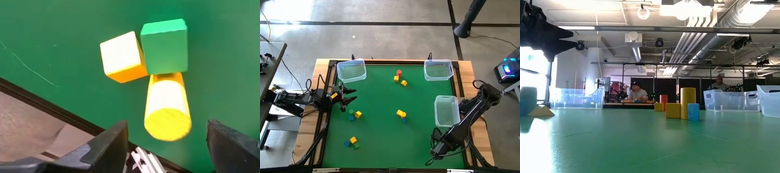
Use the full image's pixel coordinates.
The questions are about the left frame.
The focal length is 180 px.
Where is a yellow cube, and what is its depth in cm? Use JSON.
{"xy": [121, 57], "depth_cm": 14.4}
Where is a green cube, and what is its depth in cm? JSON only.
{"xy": [164, 46], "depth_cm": 12.3}
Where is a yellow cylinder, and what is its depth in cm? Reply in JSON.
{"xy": [166, 106], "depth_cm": 11.5}
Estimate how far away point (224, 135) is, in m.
0.081
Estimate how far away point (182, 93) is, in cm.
13.2
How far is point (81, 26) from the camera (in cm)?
14.8
